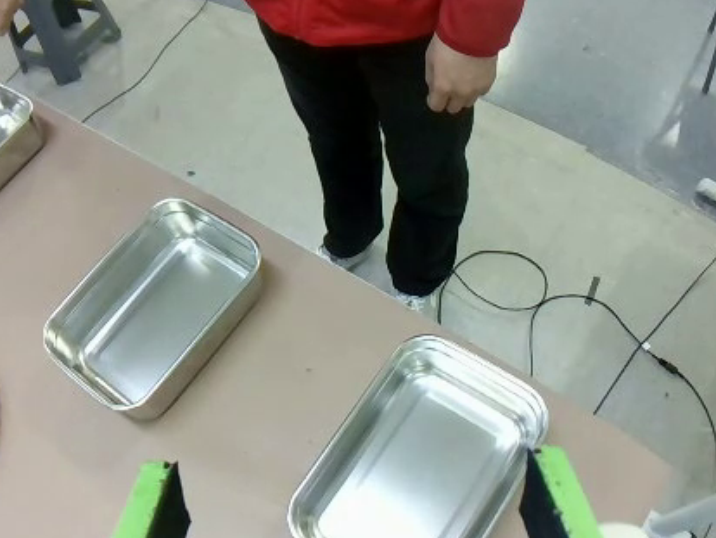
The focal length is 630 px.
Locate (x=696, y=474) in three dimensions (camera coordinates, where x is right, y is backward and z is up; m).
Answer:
(0.808, -1.273, -0.474)

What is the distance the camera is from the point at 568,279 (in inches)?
61.60

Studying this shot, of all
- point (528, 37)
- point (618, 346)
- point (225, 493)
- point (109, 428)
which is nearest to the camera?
point (225, 493)

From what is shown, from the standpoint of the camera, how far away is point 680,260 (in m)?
1.574

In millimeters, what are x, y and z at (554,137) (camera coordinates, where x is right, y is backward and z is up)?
(598, -1811, 401)

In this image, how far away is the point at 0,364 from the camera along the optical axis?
534 mm

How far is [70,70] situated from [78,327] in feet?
6.299

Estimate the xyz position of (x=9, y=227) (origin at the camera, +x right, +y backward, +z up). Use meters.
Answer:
(-0.387, -0.621, 0.050)

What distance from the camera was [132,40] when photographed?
221.2cm

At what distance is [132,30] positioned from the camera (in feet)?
7.381

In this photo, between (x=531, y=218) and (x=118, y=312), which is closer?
(x=118, y=312)

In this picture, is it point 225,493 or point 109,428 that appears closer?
point 225,493

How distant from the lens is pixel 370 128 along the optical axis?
1.212m

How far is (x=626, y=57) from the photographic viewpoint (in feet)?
6.570

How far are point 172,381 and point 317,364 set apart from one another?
4.84 inches

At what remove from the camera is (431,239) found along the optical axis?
129.0cm

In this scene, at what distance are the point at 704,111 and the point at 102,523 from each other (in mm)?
2116

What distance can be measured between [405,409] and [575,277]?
3.931 ft

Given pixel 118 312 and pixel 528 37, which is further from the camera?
pixel 528 37

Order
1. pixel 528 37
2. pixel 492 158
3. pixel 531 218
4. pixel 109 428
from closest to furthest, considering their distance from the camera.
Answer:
1. pixel 109 428
2. pixel 531 218
3. pixel 492 158
4. pixel 528 37

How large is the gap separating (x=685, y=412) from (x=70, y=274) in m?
1.383

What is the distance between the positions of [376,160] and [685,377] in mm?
931

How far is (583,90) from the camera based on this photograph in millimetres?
1919
